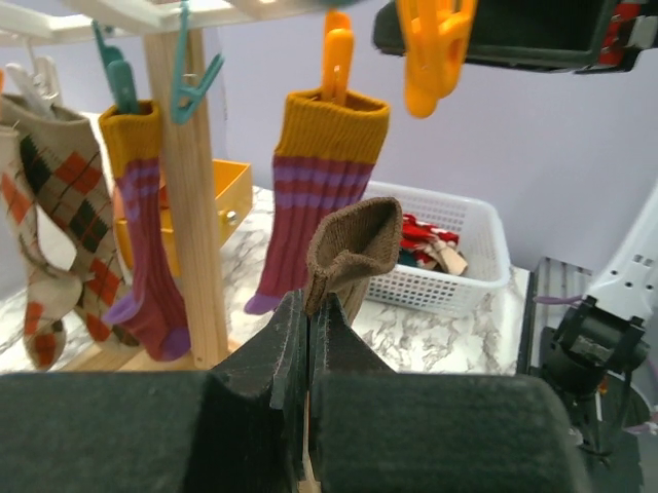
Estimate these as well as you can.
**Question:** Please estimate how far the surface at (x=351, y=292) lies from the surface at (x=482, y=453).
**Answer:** 0.117 meters.

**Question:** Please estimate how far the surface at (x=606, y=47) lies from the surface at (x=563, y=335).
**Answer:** 0.430 meters.

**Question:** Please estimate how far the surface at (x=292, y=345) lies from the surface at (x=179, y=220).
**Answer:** 0.318 meters.

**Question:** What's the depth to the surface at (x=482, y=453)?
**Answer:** 0.031 meters.

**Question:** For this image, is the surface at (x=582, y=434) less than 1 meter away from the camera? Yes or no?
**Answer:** Yes.

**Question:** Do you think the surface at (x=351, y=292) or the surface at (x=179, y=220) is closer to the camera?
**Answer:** The surface at (x=351, y=292).

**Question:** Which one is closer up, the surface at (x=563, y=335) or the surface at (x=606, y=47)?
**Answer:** The surface at (x=606, y=47).

